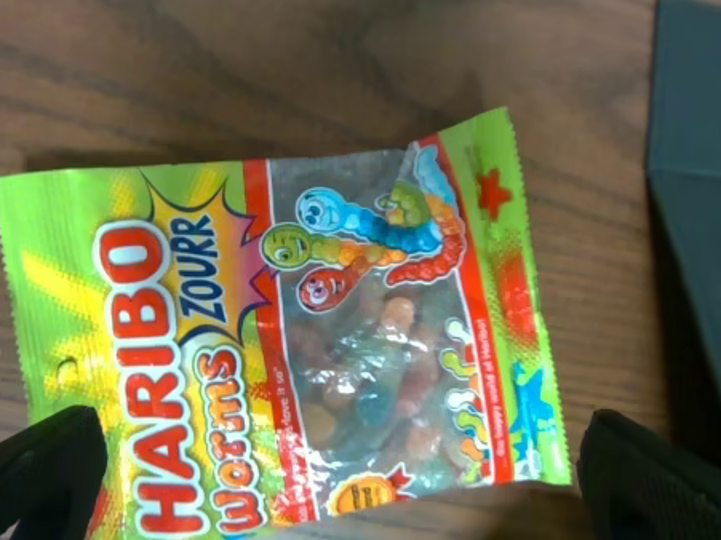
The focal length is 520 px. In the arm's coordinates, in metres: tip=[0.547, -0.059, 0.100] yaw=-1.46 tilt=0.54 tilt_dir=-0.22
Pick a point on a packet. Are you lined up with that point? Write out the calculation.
Packet: pixel (278, 307)
Going straight down, the gripper lands at: (287, 362)
Error right in the picture ≈ -0.003 m
Error up in the picture ≈ 0.018 m
Picture right, in the arm's axes = (cos(yaw), sin(yaw)) = (cos(-1.46), sin(-1.46)) = (0.111, -0.994)
Picture up, in the arm's axes = (-sin(yaw), cos(yaw)) = (0.994, 0.111)
Move = error right × picture right + error up × picture up = -0.003 × (0.111, -0.994) + 0.018 × (0.994, 0.111) = (0.018, 0.005) m
New position = tip + move = (0.547, -0.059) + (0.018, 0.005) = (0.565, -0.054) m
Distance to move = √(0.018² + 0.005²) = 0.019 m
Lined up (within 0.02 m)? 0.019 < 0.02, so yes
